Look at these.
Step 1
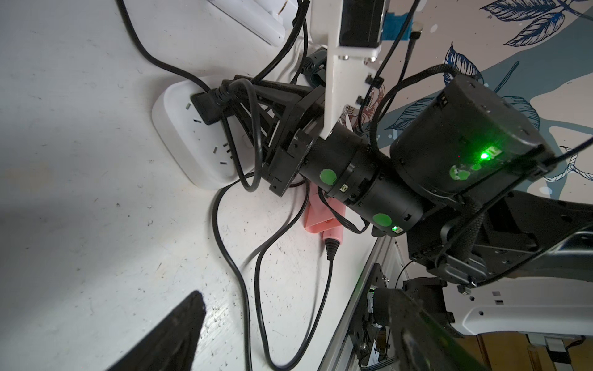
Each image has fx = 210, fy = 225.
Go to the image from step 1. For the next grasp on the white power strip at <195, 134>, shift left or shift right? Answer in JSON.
{"value": "left"}
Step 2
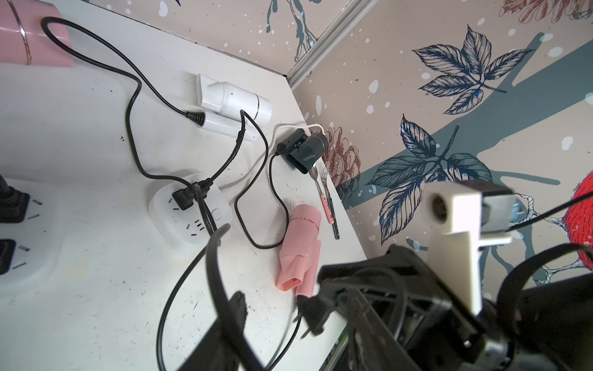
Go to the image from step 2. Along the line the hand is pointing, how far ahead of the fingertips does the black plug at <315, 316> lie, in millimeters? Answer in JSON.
{"value_mm": 42}
